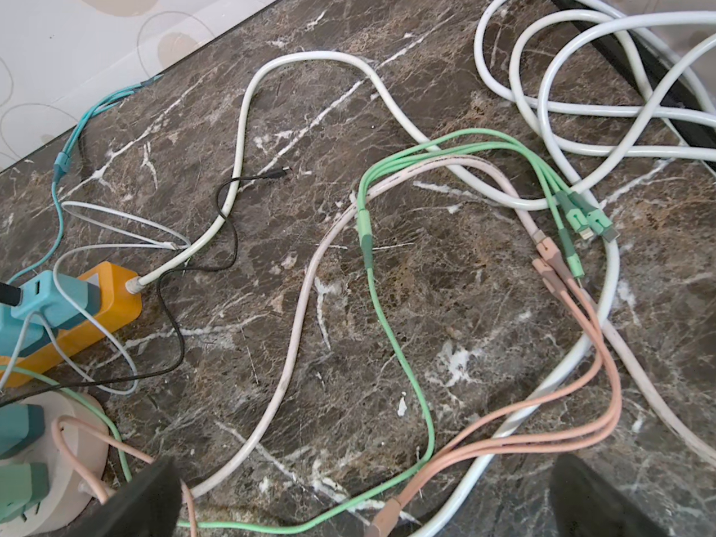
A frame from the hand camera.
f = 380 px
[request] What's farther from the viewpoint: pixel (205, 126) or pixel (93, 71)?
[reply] pixel (93, 71)
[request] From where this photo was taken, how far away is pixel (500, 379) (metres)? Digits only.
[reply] 0.250
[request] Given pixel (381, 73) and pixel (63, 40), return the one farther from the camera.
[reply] pixel (63, 40)
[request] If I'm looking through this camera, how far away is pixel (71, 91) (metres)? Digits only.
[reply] 0.502
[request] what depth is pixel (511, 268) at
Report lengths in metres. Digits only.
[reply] 0.269
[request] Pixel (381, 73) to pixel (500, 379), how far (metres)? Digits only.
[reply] 0.282
